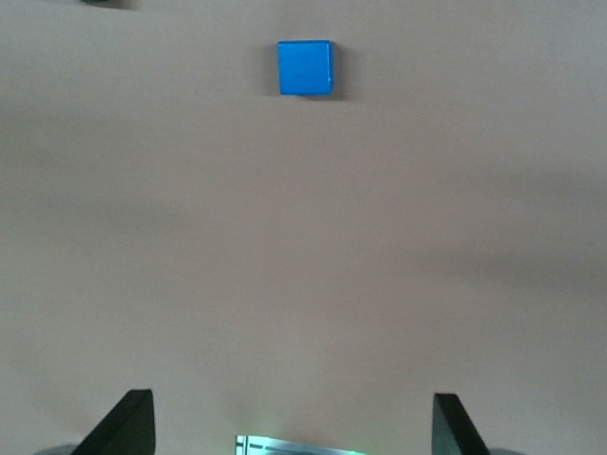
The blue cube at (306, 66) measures 56 millimetres across.
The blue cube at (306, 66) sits 455 millimetres from the camera.
